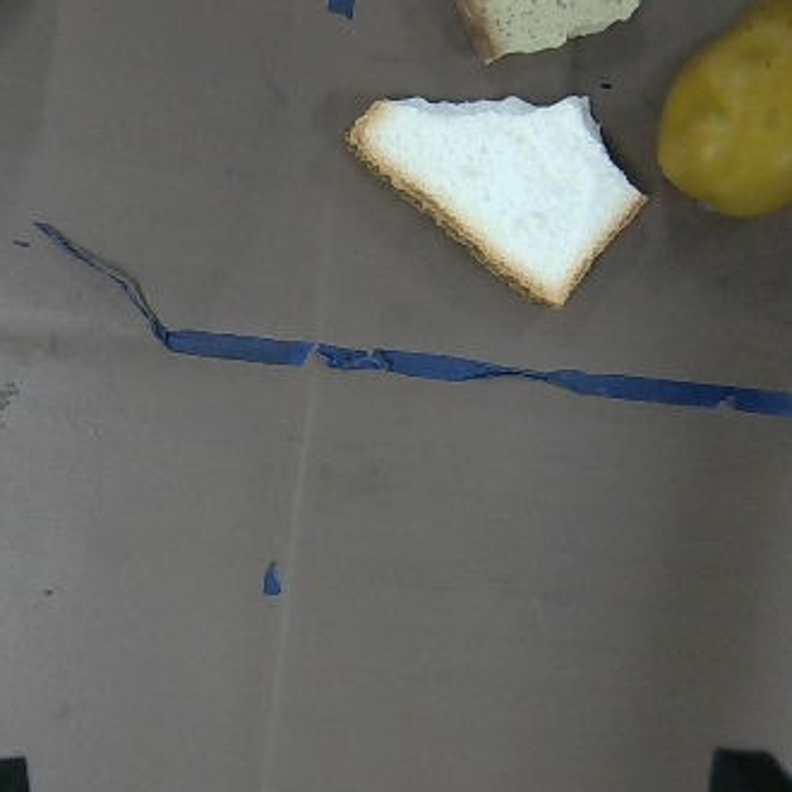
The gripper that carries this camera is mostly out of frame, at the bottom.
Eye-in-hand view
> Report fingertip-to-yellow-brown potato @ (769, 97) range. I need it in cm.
33.3 cm
